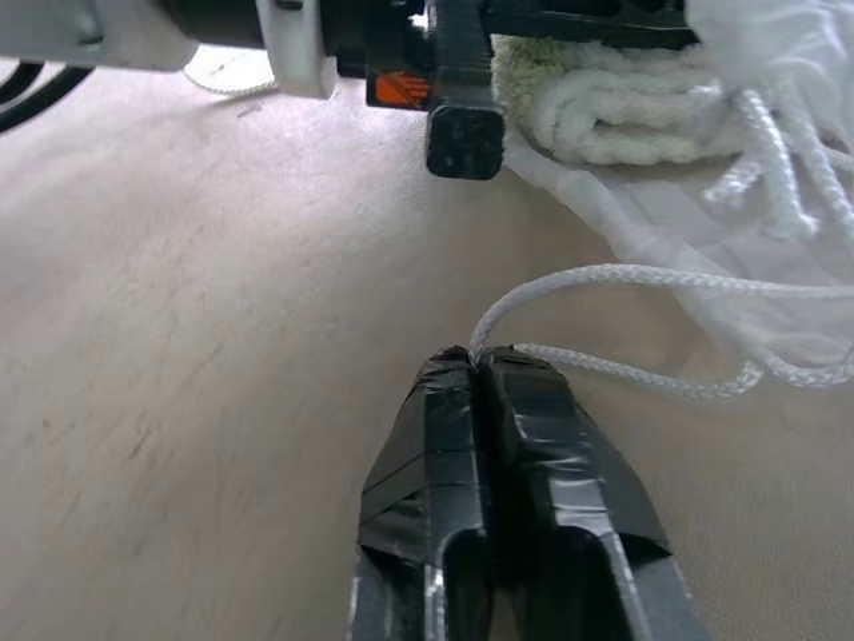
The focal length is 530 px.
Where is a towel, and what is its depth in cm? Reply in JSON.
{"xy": [615, 100], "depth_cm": 11.7}
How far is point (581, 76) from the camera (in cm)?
11.9
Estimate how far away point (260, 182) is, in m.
0.158
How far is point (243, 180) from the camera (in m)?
0.160
